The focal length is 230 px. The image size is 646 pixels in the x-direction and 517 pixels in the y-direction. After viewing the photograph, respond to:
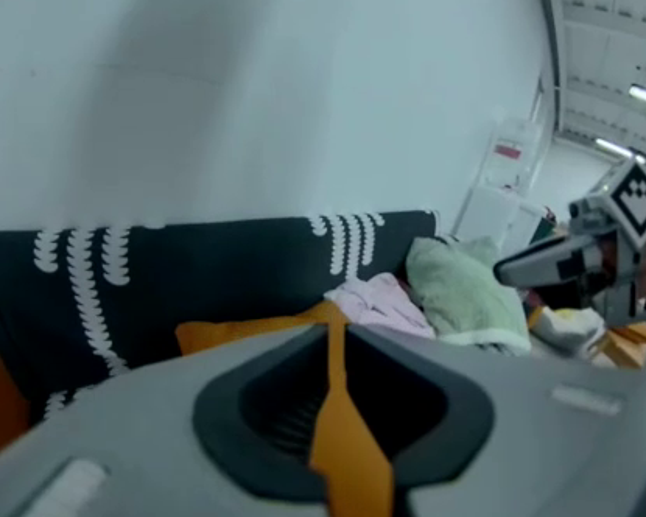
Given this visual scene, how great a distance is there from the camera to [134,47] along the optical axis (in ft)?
0.810

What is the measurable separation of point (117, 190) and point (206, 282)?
28.5cm

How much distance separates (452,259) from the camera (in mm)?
872

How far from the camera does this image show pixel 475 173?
1449 mm

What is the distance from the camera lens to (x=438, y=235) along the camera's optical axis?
1.274 m

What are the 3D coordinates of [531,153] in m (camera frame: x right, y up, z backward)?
(1.438, 0.652, -1.174)

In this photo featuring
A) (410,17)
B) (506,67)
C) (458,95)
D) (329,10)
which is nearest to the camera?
(329,10)

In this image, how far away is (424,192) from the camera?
3.680ft

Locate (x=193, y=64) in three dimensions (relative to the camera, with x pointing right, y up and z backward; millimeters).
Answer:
(-261, 368, -329)

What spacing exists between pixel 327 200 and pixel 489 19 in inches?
55.52

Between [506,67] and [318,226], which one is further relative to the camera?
[506,67]

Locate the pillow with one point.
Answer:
(240, 334)

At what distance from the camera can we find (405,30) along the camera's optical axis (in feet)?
1.734

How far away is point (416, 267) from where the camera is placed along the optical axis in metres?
0.952

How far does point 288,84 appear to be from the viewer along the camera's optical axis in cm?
46.6

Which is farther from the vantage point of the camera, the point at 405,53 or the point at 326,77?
the point at 405,53

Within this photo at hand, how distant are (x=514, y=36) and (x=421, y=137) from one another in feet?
4.641

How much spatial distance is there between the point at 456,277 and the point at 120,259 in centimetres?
100.2
